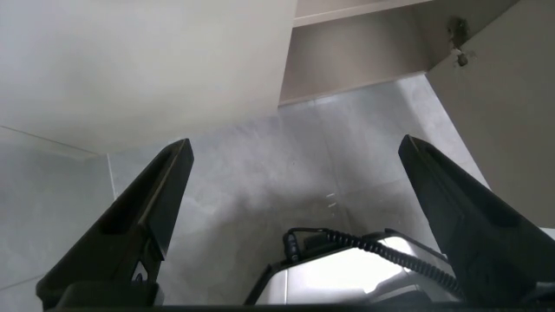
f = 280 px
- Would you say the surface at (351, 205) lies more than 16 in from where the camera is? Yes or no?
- Yes.
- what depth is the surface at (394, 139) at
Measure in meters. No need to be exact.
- Roughly 0.73 m.
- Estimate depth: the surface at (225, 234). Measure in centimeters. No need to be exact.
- Roughly 65 cm.
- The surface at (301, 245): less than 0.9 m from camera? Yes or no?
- Yes.
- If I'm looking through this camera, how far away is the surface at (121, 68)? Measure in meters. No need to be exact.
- Roughly 0.30 m.
